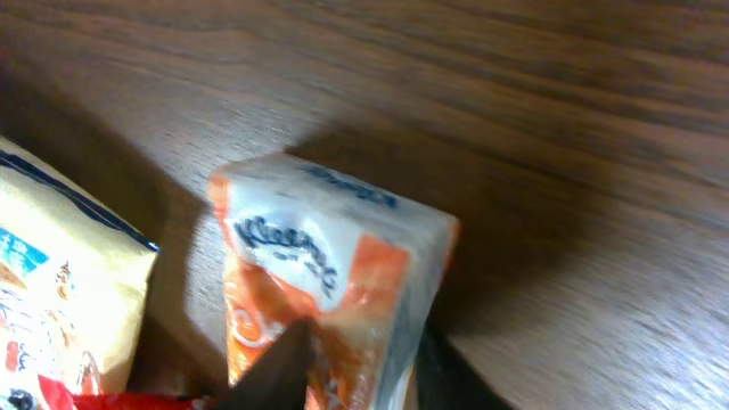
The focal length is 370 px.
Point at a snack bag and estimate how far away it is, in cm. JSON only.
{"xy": [340, 246], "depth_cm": 7.2}
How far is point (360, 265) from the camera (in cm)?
7.1
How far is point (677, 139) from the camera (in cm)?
6.2
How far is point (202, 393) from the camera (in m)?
0.176
